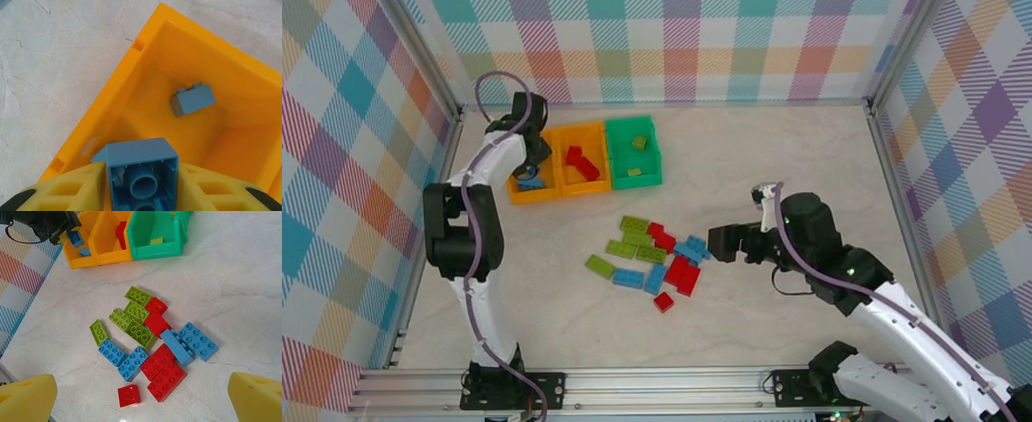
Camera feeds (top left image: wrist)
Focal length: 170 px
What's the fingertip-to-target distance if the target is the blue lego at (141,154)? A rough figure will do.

2 cm.

